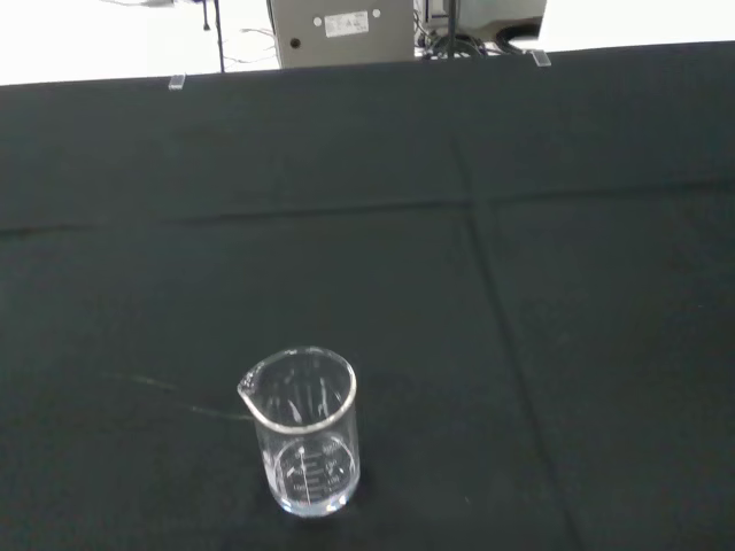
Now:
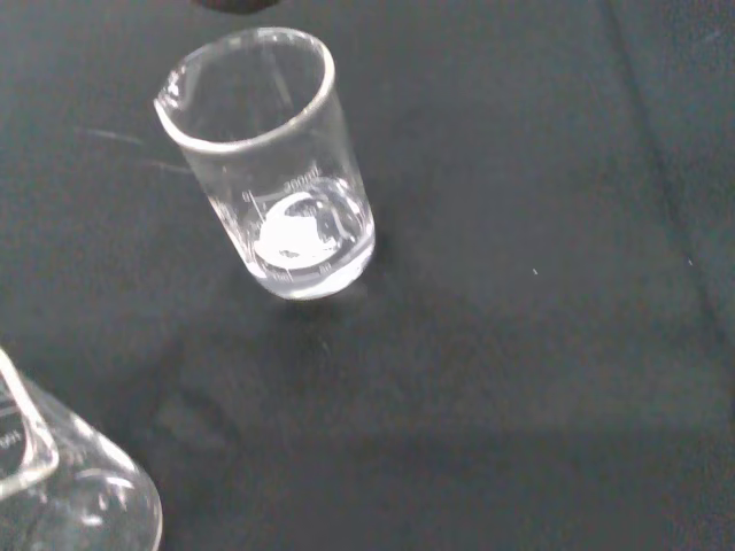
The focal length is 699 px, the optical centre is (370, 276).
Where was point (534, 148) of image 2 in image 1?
[460, 409]
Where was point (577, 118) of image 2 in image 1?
[485, 389]
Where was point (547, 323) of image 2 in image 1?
[478, 537]
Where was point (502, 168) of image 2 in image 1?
[440, 422]
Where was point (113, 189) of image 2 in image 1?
[156, 426]
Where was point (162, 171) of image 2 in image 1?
[194, 412]
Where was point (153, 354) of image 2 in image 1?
out of view
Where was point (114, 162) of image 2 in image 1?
[154, 403]
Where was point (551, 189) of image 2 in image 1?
[473, 440]
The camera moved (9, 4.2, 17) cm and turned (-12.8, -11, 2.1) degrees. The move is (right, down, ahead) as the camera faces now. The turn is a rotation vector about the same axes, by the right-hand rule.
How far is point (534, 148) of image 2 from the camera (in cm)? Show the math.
Match in image 1: (460, 409)
Lens distortion: small
Corrected for the turn = (460, 409) rotated by (12.8, 11, -2.1) degrees = (602, 247)
Disparity in y = 247 - 148 = 99 px
Pixels from centre = 247 - 276 = -29 px
Depth = (focal length * move down - pixels from centre * move ahead) / disparity = (699 * 4.2 - (-29) * 17) / 99 = (2935.8 - (-493)) / 99 = 3428.8 / 99 = 34.6 cm
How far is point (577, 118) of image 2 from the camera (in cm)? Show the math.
Match in image 1: (485, 389)
Lens distortion: small
Corrected for the turn = (485, 389) rotated by (12.8, 11, -2.1) degrees = (629, 226)
Disparity in y = 226 - 118 = 108 px
Pixels from centre = 226 - 276 = -50 px
Depth = (focal length * move down - pixels from centre * move ahead) / disparity = (699 * 4.2 - (-50) * 17) / 108 = (2935.8 - (-850)) / 108 = 3785.8 / 108 = 35.1 cm
